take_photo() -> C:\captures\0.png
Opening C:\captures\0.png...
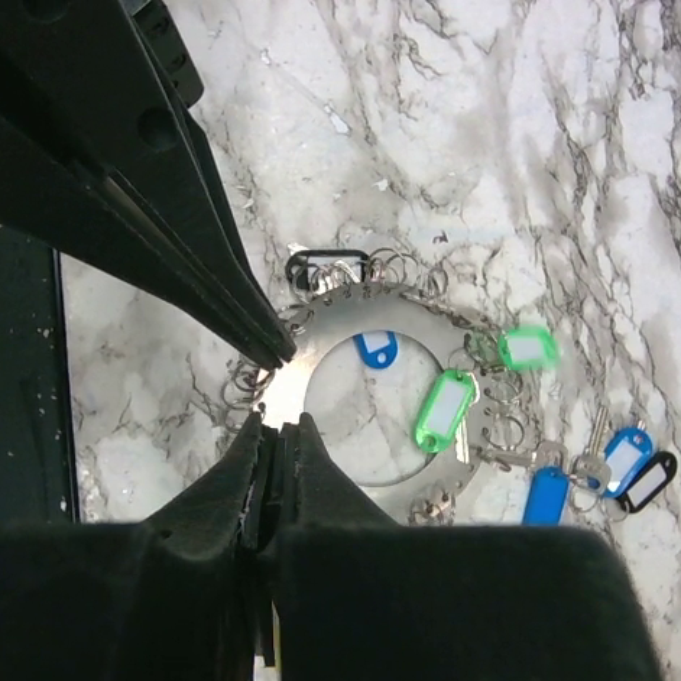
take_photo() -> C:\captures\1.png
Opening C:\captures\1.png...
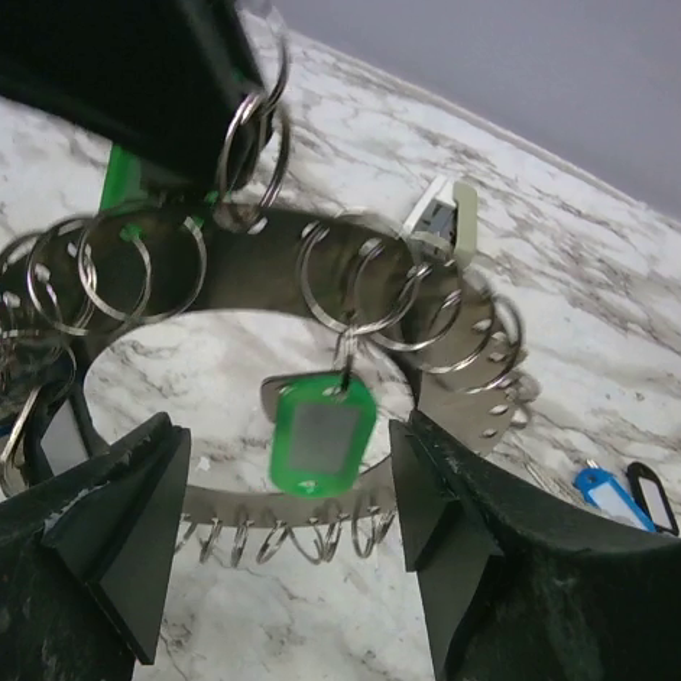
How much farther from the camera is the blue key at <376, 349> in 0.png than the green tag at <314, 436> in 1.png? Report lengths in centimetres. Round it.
19 cm.
